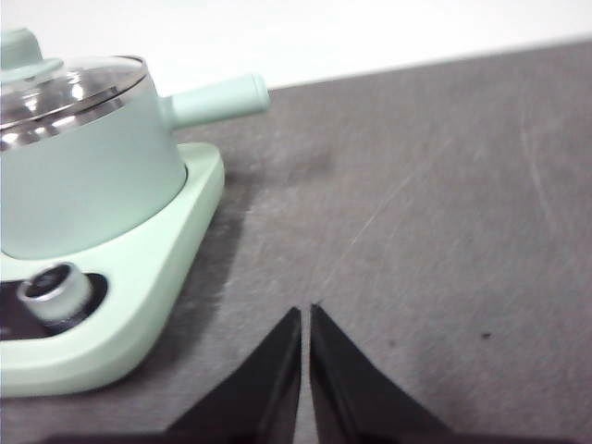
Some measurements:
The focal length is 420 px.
The straight-line distance between the gripper tips and the steamer at [84, 177] is 8.3 inches.
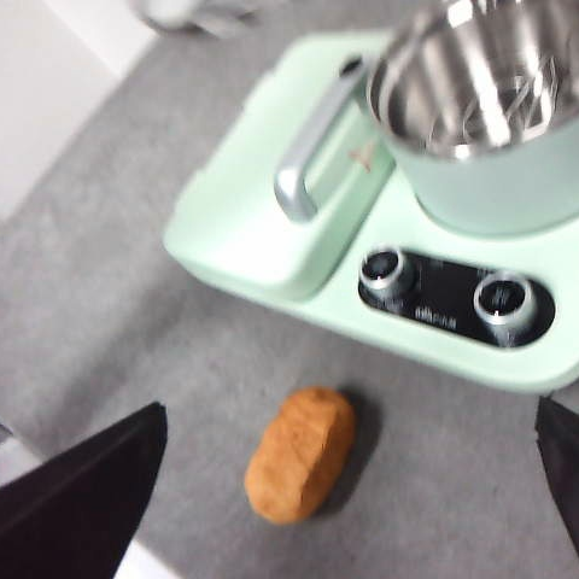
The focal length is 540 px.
The straight-line distance between the gripper tips and the potato at [299, 454] is 9.5 inches.
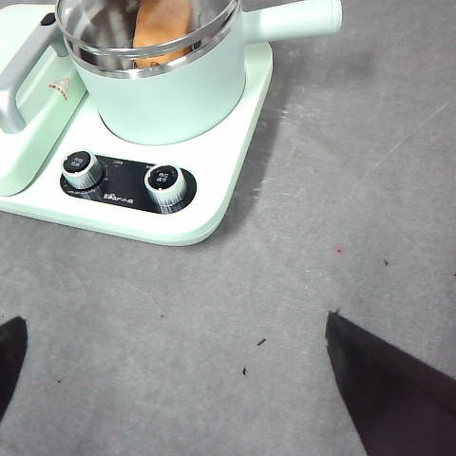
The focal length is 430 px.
The straight-line distance between the gripper tips and the steamer at [168, 90] is 10.5 inches.
